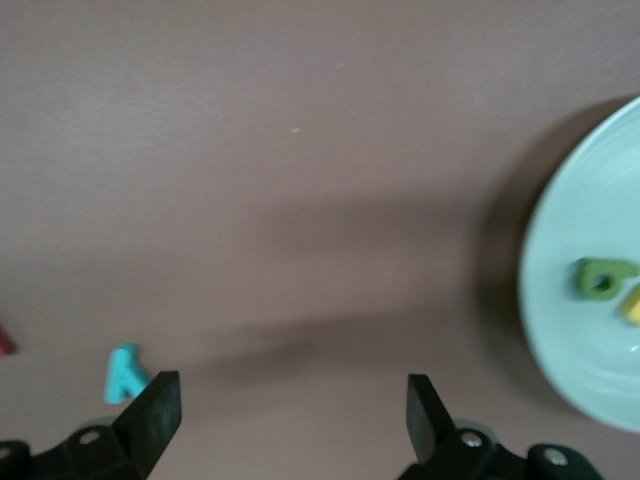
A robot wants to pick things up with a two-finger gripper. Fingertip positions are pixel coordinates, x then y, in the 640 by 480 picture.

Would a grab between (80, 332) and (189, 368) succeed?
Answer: No

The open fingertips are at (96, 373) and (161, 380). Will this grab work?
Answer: Yes

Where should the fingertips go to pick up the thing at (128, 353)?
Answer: [[95, 365], [164, 379]]

